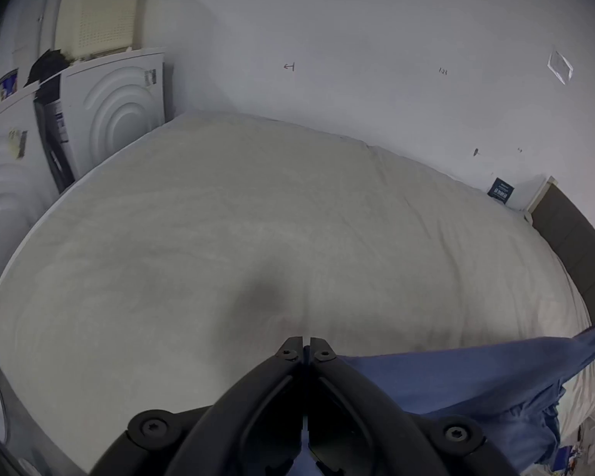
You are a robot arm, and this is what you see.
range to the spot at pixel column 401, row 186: 61.5cm
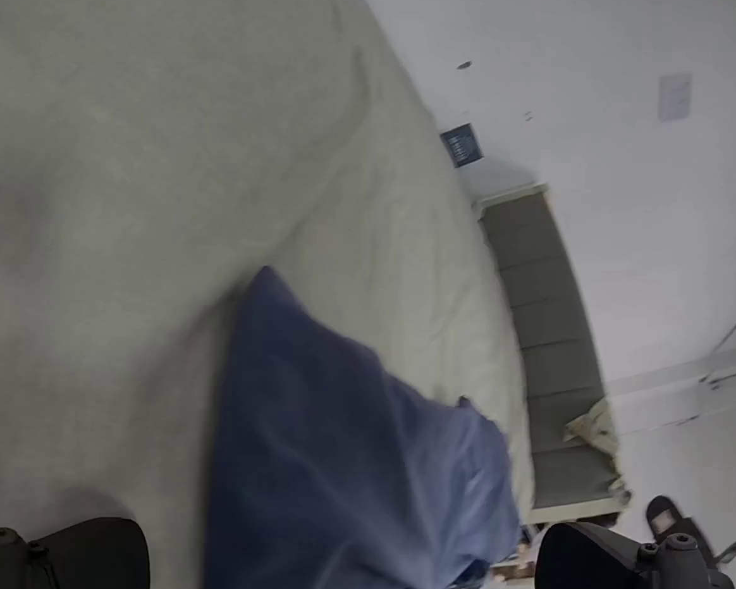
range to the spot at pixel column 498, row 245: 127.0cm
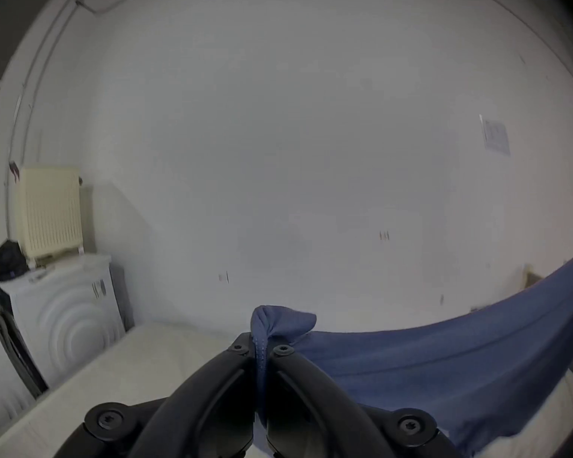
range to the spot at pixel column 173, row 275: 87.9cm
